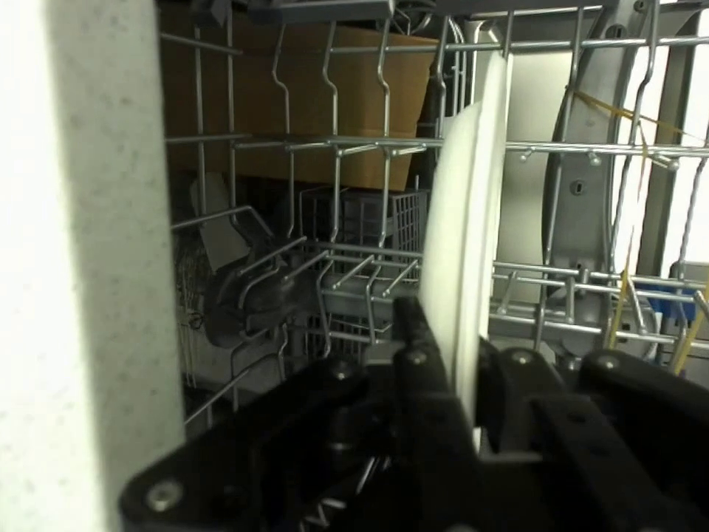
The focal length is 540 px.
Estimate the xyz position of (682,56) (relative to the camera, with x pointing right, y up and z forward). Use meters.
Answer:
(0.354, 0.227, 0.611)

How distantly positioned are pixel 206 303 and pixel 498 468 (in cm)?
28.3

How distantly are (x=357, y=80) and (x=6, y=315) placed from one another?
0.305 m

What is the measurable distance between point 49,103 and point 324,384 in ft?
0.242

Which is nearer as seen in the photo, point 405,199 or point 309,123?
point 309,123

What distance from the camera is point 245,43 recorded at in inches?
14.60

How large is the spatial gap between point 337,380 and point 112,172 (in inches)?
2.44

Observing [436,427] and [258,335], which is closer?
[436,427]

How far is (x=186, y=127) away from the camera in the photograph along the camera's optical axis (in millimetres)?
347

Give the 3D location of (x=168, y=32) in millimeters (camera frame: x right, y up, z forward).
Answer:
(-106, 133, 301)

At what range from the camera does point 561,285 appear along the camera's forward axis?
1.121ft

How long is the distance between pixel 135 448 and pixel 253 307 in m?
0.228

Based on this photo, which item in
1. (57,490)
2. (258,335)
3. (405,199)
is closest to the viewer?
(57,490)

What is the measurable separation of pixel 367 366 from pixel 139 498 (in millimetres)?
62

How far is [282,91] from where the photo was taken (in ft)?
1.230

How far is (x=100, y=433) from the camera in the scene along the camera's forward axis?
10.7 cm

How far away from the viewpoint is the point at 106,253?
104 mm

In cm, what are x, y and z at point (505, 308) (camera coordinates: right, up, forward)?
(9.5, -2.7, 35.0)

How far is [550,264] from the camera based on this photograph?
0.368 metres

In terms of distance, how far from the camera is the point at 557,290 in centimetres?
35.3

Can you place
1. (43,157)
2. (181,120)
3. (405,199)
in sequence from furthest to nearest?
(405,199), (181,120), (43,157)

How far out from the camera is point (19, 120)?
3.56 inches

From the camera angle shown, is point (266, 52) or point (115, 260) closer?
point (115, 260)
